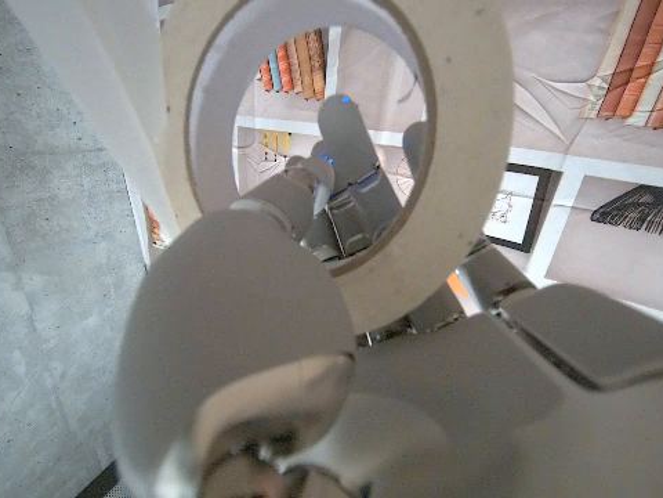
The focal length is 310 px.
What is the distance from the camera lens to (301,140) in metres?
0.514

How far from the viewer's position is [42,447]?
89.0 centimetres

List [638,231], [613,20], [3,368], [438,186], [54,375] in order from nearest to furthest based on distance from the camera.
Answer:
[438,186] < [613,20] < [638,231] < [3,368] < [54,375]

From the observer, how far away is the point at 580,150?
35.2 cm

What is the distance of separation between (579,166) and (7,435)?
134.2 cm

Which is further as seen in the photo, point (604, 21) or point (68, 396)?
point (68, 396)

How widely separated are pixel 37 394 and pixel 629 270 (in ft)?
4.323

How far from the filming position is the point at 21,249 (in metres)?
0.738

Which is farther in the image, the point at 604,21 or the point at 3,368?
the point at 3,368

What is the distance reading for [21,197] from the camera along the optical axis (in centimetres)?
71.6

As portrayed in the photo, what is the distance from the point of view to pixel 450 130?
8.3 cm

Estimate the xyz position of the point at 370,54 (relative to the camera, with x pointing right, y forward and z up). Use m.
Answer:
(0.053, 0.425, 0.242)

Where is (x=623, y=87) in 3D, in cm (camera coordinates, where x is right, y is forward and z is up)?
(30.1, 32.4, 15.2)

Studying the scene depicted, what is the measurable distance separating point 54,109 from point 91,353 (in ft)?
2.172

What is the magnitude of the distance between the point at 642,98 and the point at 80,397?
141.5 centimetres

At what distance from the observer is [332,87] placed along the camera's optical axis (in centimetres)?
46.4

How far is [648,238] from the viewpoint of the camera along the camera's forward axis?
0.348m

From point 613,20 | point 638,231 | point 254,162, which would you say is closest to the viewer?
point 613,20

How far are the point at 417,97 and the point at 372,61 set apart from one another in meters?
0.079

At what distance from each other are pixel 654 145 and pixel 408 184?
0.258 m

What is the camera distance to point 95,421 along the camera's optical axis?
3.410ft

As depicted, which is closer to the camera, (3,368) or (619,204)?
(619,204)

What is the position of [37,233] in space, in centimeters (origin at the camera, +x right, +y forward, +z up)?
(-73.5, 76.3, 3.6)
